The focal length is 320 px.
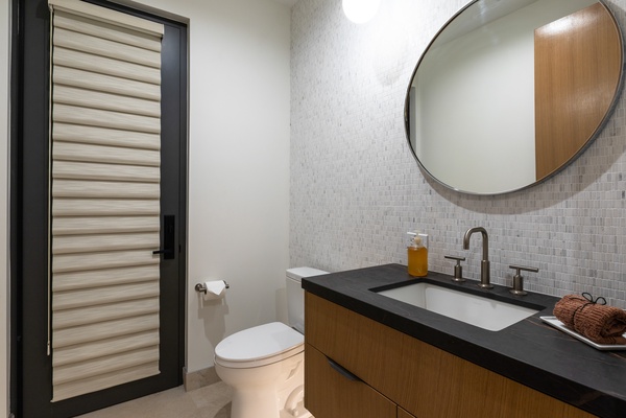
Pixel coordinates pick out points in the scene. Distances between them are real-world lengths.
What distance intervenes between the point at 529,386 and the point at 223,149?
188 cm

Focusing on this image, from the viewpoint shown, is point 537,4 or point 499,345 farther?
point 537,4

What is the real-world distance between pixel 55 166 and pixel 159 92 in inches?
26.1

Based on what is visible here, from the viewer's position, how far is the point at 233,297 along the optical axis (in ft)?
6.83

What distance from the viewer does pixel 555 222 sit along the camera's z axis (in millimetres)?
951

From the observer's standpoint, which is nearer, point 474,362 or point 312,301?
point 474,362

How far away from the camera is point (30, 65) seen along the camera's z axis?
5.17 ft

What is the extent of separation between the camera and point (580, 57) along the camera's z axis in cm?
90

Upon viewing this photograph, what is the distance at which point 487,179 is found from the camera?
1.11 meters

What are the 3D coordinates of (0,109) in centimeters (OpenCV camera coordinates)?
(-139, -44, 141)

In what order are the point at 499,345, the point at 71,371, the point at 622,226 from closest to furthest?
1. the point at 499,345
2. the point at 622,226
3. the point at 71,371

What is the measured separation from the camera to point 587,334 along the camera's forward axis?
0.63 metres

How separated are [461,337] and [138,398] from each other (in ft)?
6.47

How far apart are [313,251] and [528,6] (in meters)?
1.53

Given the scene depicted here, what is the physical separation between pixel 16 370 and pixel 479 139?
7.79ft

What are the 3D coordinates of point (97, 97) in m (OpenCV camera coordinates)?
(-1.15, -0.59, 1.69)

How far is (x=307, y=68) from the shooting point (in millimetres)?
2068

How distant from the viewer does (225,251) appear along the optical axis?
205 cm

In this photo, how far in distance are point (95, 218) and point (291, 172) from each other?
1.20 meters

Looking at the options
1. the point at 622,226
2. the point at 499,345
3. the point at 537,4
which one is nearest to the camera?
the point at 499,345

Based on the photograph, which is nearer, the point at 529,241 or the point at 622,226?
the point at 622,226

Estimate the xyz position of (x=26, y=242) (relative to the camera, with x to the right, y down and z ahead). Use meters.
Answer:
(-1.43, 0.17, 1.58)

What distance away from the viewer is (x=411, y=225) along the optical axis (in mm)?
1371
